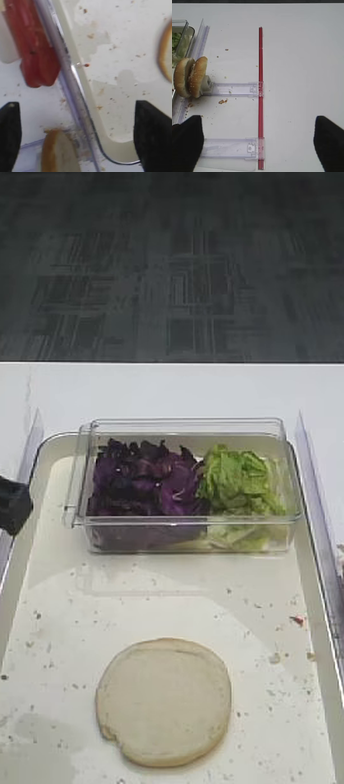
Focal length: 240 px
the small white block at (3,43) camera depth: 7 inches
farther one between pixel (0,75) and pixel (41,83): Pixel (0,75)
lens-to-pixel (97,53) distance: 9 inches
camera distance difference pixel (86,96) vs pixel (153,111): 6 inches
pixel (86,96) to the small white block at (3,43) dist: 4 inches
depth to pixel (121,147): 11 inches
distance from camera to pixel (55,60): 8 inches
